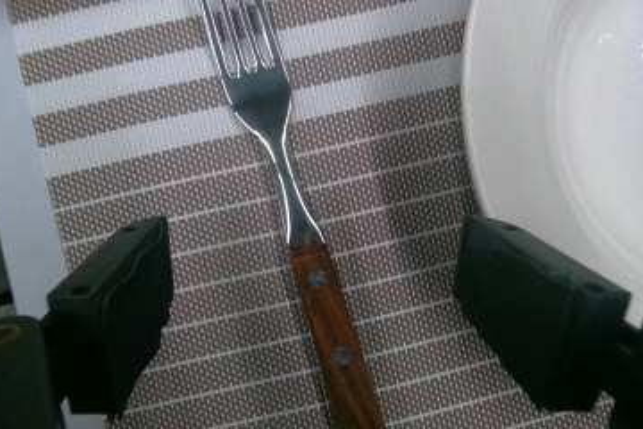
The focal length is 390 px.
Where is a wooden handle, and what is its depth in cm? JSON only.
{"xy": [334, 335], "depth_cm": 13.3}
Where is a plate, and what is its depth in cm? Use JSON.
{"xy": [559, 67], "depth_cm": 12.9}
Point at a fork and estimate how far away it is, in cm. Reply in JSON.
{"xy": [250, 61], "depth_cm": 13.9}
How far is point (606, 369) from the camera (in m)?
0.066
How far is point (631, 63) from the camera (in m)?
0.136
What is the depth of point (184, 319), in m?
0.141
